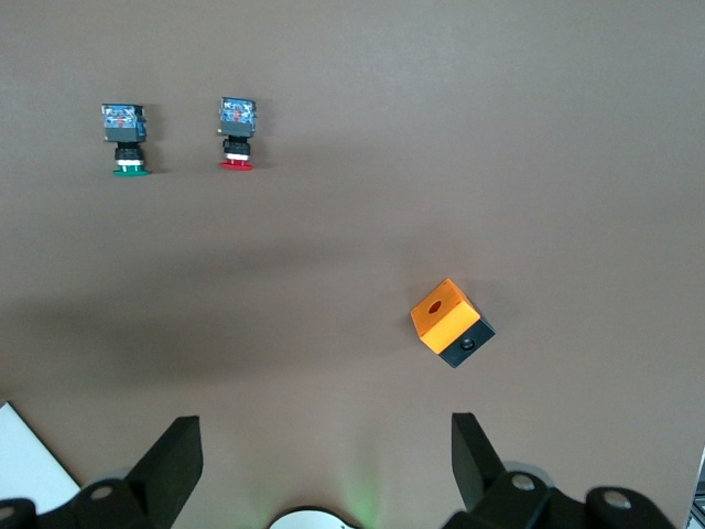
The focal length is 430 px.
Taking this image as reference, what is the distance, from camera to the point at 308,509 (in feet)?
2.326

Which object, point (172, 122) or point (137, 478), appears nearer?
point (137, 478)

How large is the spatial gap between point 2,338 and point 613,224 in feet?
2.744

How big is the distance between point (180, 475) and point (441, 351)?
0.429m

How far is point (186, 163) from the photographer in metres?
0.509

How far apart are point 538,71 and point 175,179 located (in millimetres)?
448

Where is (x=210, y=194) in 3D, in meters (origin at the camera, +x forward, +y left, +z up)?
(0.523, 0.177, 0.088)

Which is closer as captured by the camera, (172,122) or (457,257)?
(172,122)

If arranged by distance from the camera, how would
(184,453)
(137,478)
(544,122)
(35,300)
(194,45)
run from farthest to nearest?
(35,300) → (544,122) → (194,45) → (184,453) → (137,478)

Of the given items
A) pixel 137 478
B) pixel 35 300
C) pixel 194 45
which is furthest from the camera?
pixel 35 300

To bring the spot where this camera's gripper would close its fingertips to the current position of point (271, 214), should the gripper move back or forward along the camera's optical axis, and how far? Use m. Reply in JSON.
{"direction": "forward", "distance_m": 0.372}

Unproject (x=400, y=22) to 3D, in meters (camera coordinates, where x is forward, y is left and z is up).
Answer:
(0.468, -0.050, 0.270)

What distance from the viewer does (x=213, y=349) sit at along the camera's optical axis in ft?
1.961

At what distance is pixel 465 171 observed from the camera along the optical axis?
1.734ft

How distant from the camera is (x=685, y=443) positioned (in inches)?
27.58

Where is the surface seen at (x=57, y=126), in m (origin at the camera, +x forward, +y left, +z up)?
(0.487, 0.343, 0.162)

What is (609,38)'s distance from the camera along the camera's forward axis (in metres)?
0.483

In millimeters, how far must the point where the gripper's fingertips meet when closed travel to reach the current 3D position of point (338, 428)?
528

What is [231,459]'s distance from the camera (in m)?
0.667

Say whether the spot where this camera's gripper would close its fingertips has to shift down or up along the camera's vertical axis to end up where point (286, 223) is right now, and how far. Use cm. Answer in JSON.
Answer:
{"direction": "up", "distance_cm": 11.4}

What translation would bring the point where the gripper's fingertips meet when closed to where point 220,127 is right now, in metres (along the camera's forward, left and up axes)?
(0.307, 0.138, 0.214)

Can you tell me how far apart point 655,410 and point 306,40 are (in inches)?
29.41

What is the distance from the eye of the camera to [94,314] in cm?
57.0

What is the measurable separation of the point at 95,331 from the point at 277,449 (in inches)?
12.50

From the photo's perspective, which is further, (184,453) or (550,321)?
(550,321)

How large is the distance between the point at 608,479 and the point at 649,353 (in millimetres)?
250

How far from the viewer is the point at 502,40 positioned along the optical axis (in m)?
0.479
